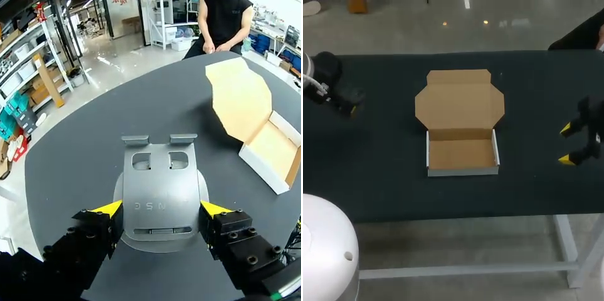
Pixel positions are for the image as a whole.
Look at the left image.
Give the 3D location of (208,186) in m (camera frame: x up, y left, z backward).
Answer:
(-0.070, -0.110, -0.250)

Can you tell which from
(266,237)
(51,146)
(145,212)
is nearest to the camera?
(145,212)

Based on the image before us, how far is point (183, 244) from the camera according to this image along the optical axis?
8.7 centimetres

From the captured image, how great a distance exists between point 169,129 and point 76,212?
28.8 cm

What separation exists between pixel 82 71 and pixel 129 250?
2616 mm

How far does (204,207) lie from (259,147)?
0.294 meters

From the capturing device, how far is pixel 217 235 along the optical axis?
0.063 metres

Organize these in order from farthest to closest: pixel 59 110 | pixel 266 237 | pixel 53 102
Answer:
pixel 53 102, pixel 59 110, pixel 266 237

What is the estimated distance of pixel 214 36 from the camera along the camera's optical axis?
82.6cm

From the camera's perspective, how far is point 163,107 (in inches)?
14.89

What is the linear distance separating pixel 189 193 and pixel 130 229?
0.049 m

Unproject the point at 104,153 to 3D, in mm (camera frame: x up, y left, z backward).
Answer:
(-8, 108, -323)

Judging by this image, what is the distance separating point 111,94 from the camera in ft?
1.465

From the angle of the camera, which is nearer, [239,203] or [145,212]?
[145,212]

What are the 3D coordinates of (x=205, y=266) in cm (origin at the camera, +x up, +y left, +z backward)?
(-20.4, -9.1, -17.3)

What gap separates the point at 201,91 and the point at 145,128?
0.220 metres

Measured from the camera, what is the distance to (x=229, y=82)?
243 millimetres

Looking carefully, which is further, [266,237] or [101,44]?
[101,44]

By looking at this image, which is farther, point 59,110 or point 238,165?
point 59,110

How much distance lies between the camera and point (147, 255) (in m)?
0.200

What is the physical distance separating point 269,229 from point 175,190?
27.0 cm

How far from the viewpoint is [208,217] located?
7.9cm

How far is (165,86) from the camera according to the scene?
429 mm
